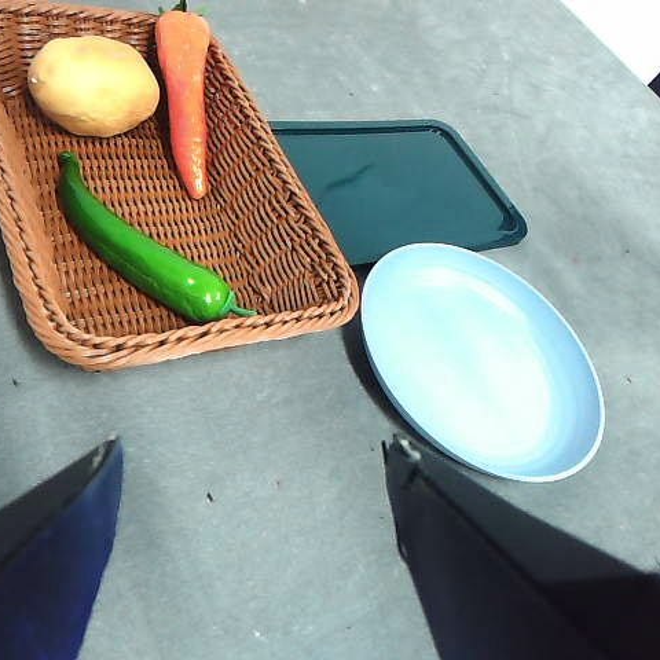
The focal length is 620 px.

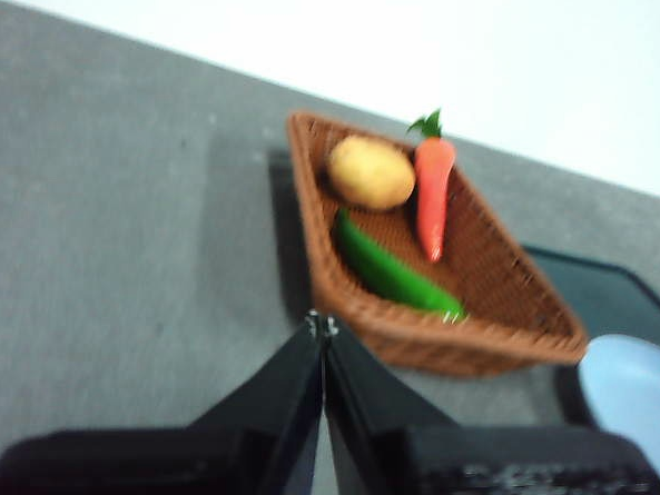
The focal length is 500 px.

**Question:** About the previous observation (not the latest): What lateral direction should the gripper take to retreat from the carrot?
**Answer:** right

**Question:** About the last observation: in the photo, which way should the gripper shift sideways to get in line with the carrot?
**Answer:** right

